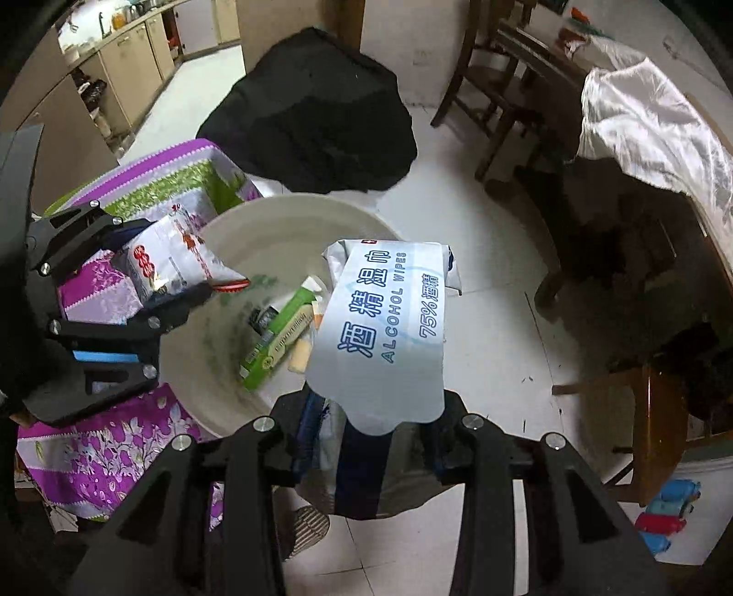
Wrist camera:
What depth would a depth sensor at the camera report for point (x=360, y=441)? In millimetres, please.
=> 84
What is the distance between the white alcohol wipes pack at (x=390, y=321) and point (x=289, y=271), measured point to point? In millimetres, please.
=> 288
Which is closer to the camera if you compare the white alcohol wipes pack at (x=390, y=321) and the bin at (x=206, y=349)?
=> white alcohol wipes pack
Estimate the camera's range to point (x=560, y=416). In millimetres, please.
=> 754
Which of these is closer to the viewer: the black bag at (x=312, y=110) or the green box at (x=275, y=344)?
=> green box
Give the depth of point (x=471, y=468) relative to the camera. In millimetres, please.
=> 62
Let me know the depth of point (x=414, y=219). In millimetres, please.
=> 973
